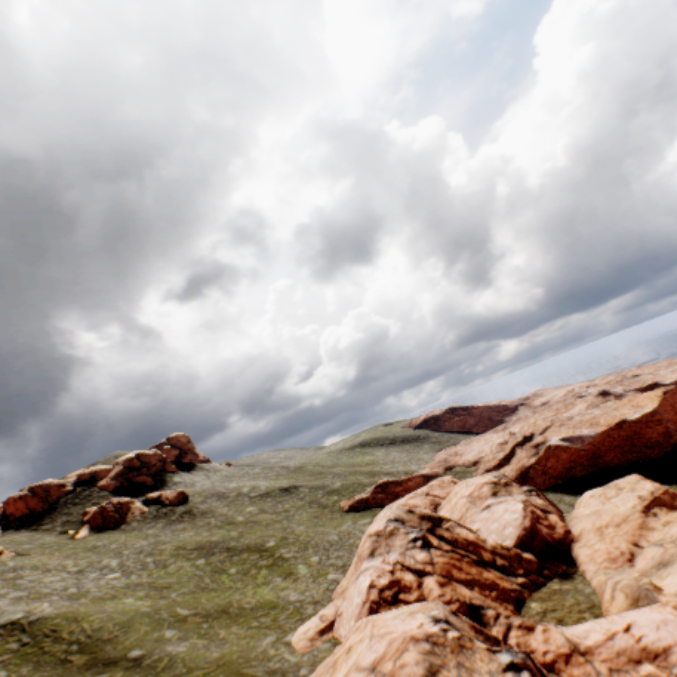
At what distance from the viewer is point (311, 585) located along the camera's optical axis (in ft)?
130

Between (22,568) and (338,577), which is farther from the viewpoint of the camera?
(22,568)

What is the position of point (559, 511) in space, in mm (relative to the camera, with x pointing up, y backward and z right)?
(-18006, -45750, 22566)

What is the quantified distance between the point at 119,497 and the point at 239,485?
16.9m

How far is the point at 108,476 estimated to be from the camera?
72277mm

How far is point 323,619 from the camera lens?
3295cm

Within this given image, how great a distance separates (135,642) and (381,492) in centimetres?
3732

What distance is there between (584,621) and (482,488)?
62.6 feet

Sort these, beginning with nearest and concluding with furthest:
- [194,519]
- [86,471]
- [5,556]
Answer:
1. [5,556]
2. [194,519]
3. [86,471]

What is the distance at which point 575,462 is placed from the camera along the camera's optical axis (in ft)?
197

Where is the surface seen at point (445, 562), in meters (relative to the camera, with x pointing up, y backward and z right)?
(-16.30, -32.49, 7.71)

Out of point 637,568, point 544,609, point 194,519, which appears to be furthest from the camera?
point 194,519

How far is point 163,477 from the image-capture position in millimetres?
74670

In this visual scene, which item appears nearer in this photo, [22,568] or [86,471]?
[22,568]

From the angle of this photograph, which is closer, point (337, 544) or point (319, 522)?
point (337, 544)

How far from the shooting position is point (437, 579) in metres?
30.7

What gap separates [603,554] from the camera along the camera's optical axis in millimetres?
35794

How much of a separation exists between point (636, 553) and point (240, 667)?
3103 centimetres

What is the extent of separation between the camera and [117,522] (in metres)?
62.2

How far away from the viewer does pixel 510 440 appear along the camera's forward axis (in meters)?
73.5

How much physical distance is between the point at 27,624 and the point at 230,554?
18789mm

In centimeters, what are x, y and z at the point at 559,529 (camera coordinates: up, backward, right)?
(-1775, -4087, 2021)

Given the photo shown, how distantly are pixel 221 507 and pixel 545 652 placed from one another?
161 feet
